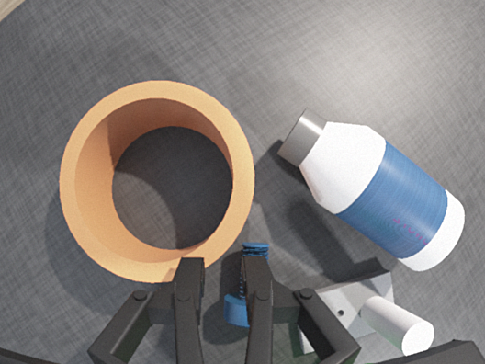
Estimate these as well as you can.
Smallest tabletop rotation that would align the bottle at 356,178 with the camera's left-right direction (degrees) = 34
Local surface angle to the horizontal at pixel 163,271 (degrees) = 0
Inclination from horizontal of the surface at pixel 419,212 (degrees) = 10
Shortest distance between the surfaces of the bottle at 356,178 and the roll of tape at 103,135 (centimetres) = 1.6
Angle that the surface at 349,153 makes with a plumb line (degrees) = 61
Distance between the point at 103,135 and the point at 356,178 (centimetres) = 12.8
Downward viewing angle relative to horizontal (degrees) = 84
